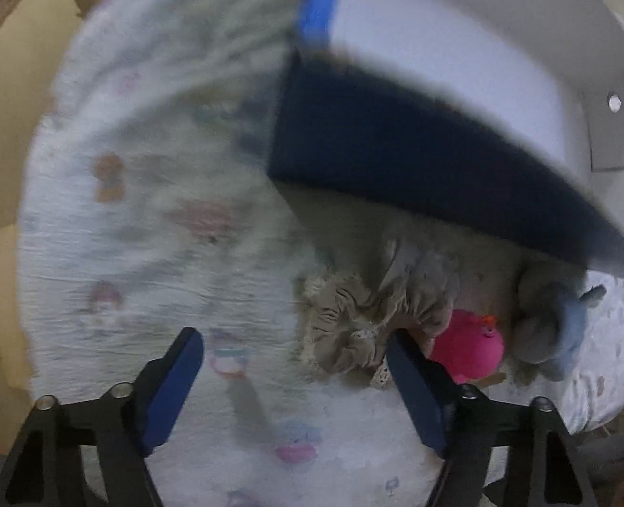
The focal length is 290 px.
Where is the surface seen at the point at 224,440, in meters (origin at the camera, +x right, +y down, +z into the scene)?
(-0.042, 0.093, 0.120)

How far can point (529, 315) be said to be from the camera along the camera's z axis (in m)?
0.155

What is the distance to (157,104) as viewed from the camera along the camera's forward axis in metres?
0.131

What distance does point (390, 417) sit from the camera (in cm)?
14.2

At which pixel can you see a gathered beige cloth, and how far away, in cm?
(369, 314), 14.4 cm

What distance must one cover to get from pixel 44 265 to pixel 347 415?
182 mm

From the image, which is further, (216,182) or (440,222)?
(440,222)

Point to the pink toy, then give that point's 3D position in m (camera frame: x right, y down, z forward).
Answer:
(474, 347), at (0.077, 0.044, 0.118)

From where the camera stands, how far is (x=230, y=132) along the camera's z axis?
0.460 feet

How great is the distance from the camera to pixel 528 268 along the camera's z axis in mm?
178

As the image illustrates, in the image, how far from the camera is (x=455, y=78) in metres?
0.163

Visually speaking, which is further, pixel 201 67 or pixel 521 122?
pixel 521 122

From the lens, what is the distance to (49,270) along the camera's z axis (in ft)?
0.358

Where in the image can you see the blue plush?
(555, 328)

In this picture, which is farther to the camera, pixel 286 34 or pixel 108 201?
pixel 286 34

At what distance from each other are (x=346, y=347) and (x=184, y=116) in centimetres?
14.7

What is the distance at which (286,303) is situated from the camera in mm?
139

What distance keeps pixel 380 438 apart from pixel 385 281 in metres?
0.090

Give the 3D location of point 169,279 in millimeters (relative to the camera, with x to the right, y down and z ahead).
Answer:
(-68, 13, 129)
